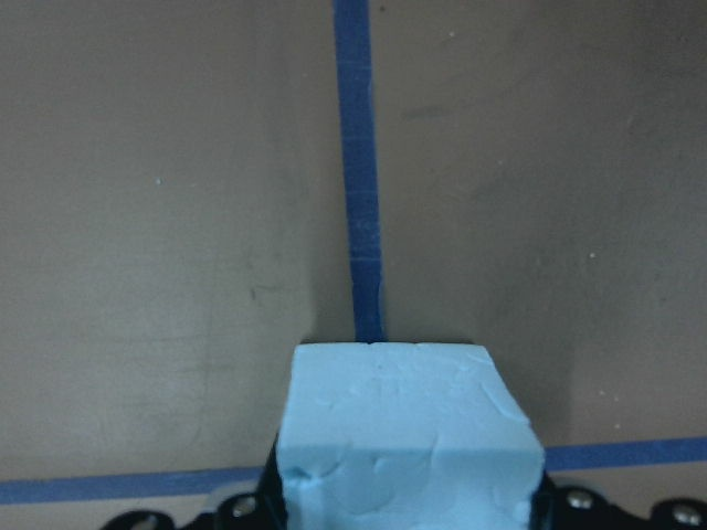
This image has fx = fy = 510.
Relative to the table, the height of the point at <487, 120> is 0.0 centimetres.
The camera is 15.8 centimetres above the table.
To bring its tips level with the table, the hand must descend 1.7 centimetres.
